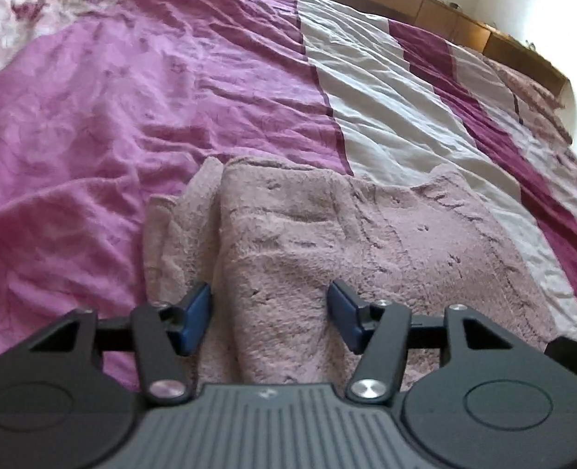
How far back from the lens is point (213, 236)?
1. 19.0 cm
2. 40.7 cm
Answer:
1. 19.0 cm
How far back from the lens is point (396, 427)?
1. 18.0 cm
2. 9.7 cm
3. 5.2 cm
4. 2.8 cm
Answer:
3. 5.2 cm
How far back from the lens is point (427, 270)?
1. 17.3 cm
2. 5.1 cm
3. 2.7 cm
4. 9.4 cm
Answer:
1. 17.3 cm
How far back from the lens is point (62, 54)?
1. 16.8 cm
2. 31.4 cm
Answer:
2. 31.4 cm
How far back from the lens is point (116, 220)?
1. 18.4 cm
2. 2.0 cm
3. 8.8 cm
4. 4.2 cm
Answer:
1. 18.4 cm
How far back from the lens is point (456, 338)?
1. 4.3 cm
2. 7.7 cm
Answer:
2. 7.7 cm
